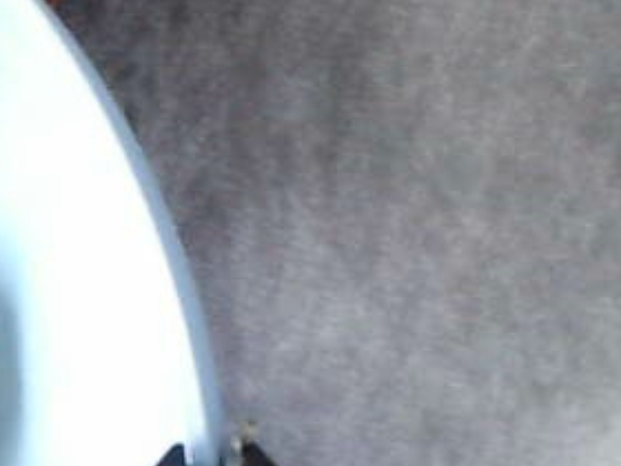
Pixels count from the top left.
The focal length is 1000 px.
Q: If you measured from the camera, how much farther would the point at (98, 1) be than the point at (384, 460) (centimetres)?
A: 4.1cm, approximately.
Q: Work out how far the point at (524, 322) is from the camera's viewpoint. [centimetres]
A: Maybe 22.5cm.
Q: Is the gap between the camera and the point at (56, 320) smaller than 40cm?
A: yes
